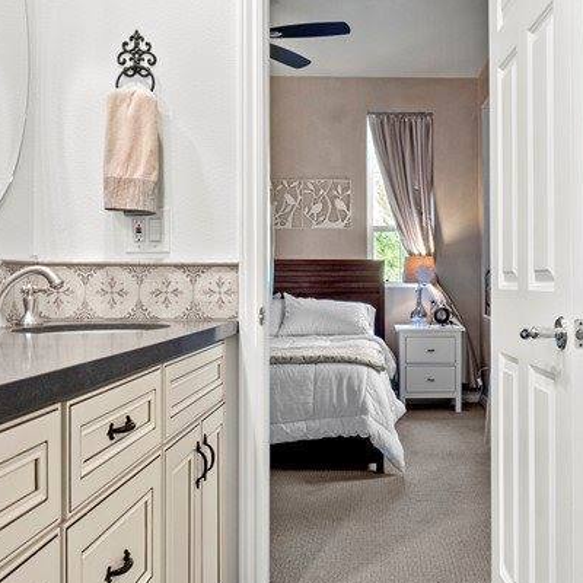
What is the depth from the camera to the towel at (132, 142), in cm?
192.1
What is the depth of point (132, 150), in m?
1.88
